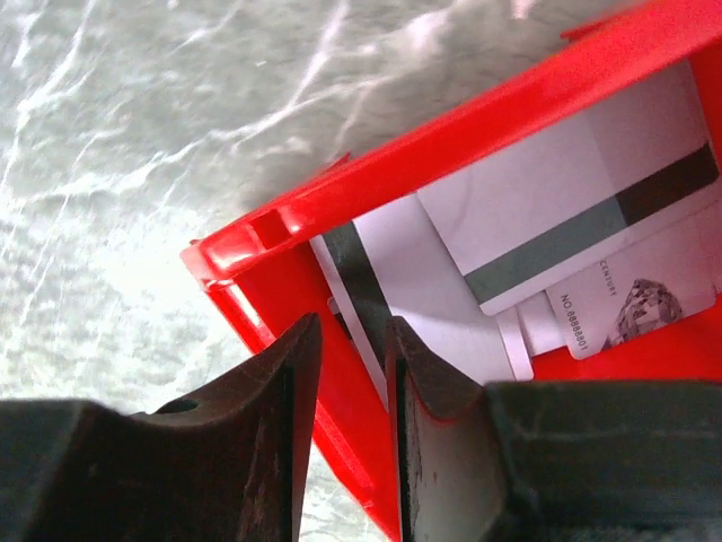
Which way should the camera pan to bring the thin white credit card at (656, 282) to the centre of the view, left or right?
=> right
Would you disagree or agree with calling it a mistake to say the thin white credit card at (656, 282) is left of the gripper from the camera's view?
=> agree
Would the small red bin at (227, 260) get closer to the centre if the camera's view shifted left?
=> yes
